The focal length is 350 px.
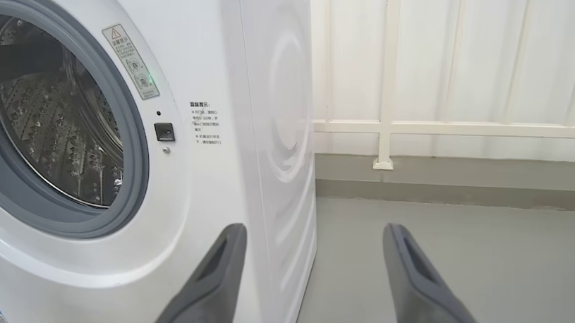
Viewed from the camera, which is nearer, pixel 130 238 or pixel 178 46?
pixel 178 46

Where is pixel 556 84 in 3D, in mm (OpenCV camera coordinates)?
(816, -234, 1006)

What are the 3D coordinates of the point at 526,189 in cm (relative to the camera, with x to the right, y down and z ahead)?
(70.7, 8.2, 97.8)

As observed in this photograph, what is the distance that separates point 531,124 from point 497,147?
0.169 metres

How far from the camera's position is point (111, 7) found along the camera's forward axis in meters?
0.354

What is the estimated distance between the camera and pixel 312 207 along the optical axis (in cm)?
78.1

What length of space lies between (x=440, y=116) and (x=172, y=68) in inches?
38.58

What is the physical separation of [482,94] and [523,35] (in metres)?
0.194

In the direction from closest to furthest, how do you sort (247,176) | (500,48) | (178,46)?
1. (178,46)
2. (247,176)
3. (500,48)

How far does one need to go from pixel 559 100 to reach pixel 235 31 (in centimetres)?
111.5

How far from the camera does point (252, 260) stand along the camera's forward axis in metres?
0.419

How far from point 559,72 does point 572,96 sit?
0.274 feet

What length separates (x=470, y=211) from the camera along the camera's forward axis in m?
0.987

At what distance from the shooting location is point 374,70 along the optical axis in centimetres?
108.9

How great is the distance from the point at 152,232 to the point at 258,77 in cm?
24.8

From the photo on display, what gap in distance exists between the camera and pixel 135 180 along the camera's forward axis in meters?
0.435

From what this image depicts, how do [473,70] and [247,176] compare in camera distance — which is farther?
[473,70]

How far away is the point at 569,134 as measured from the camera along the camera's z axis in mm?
981

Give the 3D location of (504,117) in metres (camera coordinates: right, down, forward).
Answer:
(0.674, -0.137, 1.041)

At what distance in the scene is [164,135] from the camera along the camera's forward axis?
1.320ft

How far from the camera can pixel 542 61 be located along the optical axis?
99.3 cm

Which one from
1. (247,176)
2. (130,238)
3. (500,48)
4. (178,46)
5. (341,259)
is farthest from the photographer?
(500,48)

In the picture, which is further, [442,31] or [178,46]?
[442,31]
